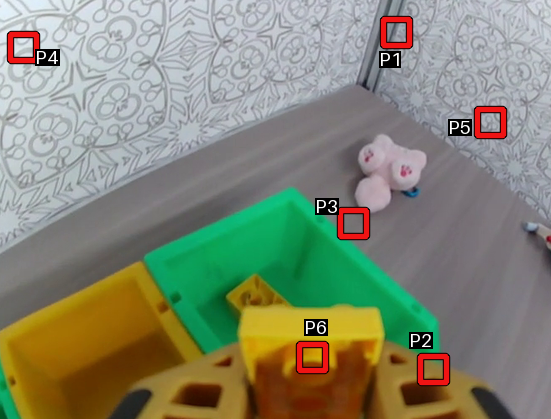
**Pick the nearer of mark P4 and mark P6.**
Mark P6

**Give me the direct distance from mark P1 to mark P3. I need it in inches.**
About 14.8 in

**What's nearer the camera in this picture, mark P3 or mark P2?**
Mark P2

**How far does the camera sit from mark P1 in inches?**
About 20.2 in

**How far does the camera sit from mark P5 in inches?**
About 18.4 in

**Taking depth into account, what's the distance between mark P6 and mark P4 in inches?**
About 11.7 in

